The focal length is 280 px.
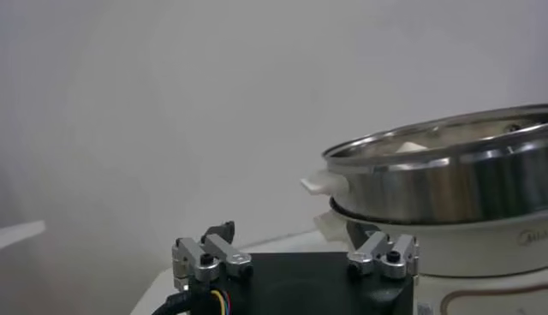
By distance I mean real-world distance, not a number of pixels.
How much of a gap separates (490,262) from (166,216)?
0.63m

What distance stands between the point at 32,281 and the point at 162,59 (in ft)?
2.02

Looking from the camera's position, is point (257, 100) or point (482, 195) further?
point (257, 100)

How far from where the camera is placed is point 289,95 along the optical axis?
669 mm

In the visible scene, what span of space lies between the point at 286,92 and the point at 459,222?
492 millimetres

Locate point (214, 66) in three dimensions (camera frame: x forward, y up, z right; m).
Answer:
(0.645, 0.215, -0.143)

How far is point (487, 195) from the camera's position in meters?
0.24

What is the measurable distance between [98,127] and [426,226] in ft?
2.23

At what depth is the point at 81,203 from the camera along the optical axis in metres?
0.66

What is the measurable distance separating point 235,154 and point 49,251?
1.645 feet

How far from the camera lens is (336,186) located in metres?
0.32

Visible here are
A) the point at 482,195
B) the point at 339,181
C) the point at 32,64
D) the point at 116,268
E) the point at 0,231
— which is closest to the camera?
the point at 482,195

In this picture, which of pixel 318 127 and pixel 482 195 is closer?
pixel 482 195

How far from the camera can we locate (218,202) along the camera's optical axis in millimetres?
689

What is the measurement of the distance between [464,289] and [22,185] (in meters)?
0.85

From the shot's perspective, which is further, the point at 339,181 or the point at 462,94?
the point at 462,94

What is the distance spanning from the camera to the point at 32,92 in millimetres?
615

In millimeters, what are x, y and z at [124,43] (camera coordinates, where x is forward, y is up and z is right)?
(621, 260, -339)

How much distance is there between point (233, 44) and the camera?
2.110ft

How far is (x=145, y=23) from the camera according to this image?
0.62 meters

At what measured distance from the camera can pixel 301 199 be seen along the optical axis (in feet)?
2.32

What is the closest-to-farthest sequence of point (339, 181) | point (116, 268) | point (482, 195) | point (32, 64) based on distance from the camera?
point (482, 195)
point (339, 181)
point (32, 64)
point (116, 268)

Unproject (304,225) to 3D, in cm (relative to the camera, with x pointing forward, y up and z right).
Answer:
(71.6, -16.6, 7.0)
